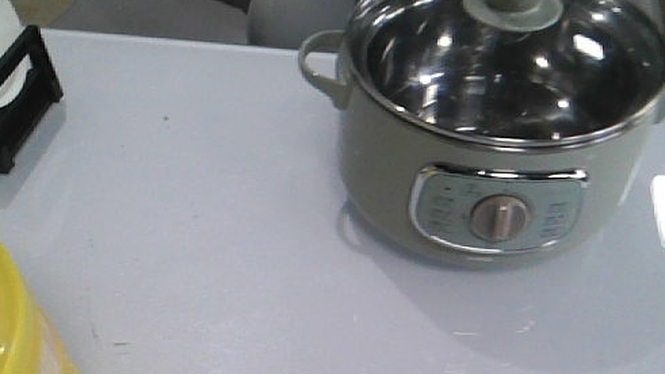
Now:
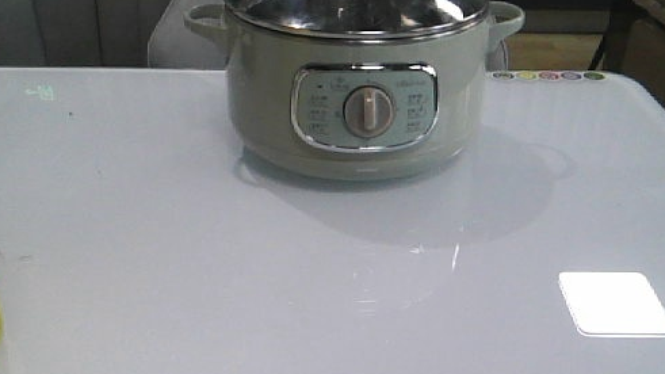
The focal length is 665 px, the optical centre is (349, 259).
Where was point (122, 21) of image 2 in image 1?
out of view
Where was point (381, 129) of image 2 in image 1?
[511, 235]
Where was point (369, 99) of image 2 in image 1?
[503, 208]
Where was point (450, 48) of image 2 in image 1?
[610, 148]
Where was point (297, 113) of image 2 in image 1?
[416, 207]
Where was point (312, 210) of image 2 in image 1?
[419, 298]
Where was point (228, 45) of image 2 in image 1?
[344, 99]
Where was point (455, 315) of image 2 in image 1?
out of view
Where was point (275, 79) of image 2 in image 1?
[395, 165]
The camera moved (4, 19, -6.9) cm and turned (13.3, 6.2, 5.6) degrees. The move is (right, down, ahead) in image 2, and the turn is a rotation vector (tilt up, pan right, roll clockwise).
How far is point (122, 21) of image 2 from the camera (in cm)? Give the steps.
Same point in image 1: out of view, so can't triangulate
Depth by eye ≈ 145.5 cm
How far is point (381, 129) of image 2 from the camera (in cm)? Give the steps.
Same point in image 1: (511, 235)
Lens distortion: small
With the camera's turn undone = (511, 235) rotated by (-13.3, -6.2, -5.6) degrees = (443, 378)
Shift in y = 378 − 129 = 249 px
Pixels from centre = 378 − 259 = 119 px
Depth = (focal length × move down − pixels from centre × move ahead) / shift = (665 × 19 − 119 × (-6.9)) / 249 = (12635 − (-821.1)) / 249 = 13456.1 / 249 = 54.0 cm
